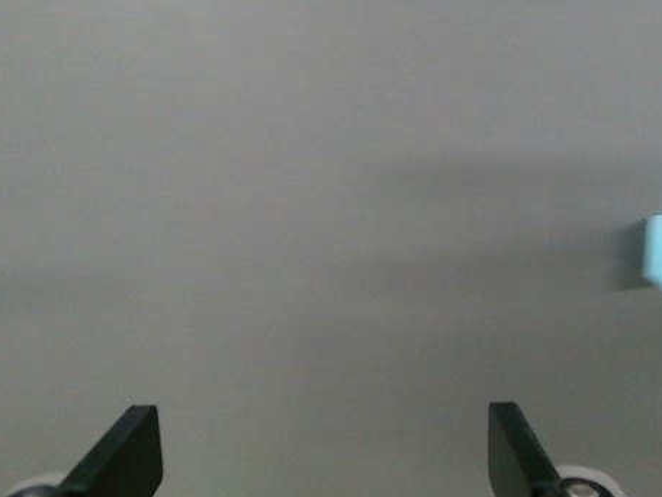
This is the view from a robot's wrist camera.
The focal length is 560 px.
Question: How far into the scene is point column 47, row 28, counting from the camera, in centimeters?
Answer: 46.0 cm

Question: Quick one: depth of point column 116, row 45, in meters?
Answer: 0.464 m

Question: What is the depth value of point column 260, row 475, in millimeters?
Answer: 611 mm

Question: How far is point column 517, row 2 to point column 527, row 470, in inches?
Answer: 16.9 in

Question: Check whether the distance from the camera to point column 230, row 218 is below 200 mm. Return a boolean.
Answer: False

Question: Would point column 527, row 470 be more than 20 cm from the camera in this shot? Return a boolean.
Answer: False

